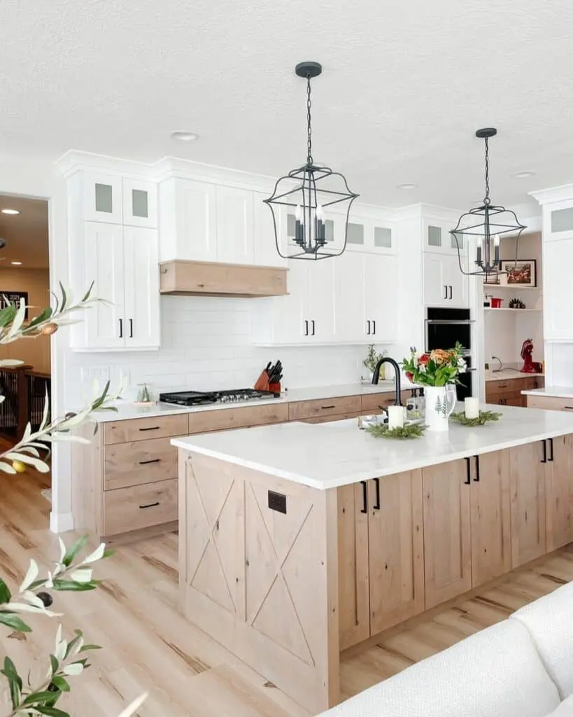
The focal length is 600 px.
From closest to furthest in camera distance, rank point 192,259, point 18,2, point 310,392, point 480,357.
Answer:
point 18,2 → point 192,259 → point 310,392 → point 480,357

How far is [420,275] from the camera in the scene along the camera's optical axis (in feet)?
19.3

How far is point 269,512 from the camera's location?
244cm

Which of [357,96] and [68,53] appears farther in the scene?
[357,96]

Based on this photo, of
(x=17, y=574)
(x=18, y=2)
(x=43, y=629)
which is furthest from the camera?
(x=17, y=574)

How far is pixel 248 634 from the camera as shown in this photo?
8.35ft

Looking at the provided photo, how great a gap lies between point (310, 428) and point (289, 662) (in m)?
1.25

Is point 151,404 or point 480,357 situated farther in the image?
point 480,357

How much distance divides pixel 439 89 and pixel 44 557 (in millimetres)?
3633

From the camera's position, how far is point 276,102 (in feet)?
10.6

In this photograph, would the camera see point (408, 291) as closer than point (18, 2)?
No

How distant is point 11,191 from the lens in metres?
4.17

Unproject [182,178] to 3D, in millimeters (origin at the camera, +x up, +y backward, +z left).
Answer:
(1302, -4371, 751)

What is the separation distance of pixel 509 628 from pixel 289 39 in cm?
235

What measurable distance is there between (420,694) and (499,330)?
7056 millimetres

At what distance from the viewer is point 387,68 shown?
285cm

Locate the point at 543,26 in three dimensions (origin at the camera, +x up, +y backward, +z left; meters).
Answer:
(1.38, -2.51, -1.07)

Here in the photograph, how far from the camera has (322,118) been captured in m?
3.48

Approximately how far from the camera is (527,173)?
477 centimetres

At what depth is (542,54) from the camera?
9.04ft

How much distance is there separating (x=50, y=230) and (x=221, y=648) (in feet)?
10.3

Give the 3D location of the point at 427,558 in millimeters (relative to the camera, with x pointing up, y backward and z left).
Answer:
(-929, -2801, -657)

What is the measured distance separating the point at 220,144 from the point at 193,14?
1.59 metres
